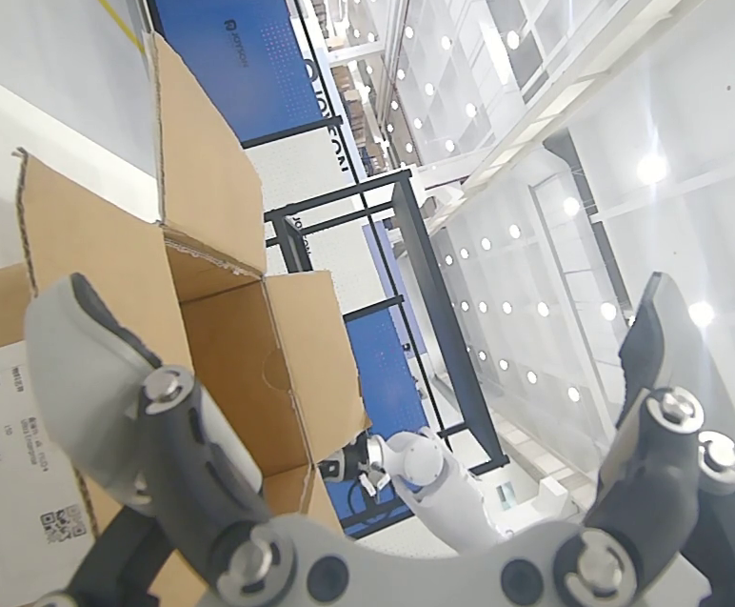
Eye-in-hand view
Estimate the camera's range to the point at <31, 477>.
That's 234mm.

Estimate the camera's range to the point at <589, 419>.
That's 6454mm.

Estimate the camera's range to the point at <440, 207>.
That's 6866mm.

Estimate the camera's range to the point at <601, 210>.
That's 5630mm.

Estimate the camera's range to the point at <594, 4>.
That's 4258mm.

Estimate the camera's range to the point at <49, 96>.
That's 1771mm.

